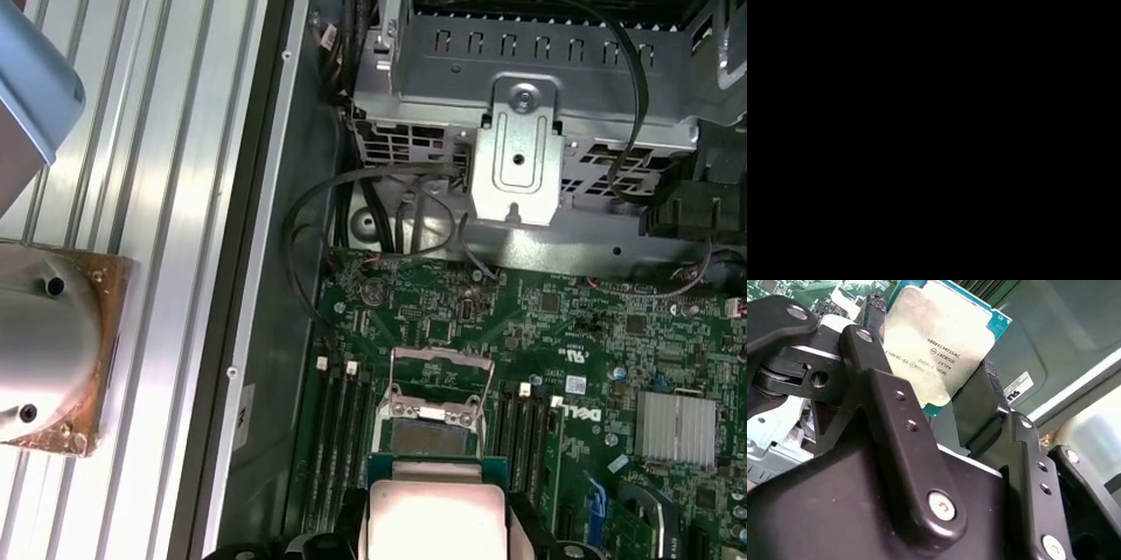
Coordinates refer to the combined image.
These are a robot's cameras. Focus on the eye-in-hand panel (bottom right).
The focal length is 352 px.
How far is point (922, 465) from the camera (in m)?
0.077
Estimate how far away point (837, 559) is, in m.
0.061
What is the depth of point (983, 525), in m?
0.084
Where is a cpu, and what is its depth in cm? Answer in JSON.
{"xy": [949, 320], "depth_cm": 14.9}
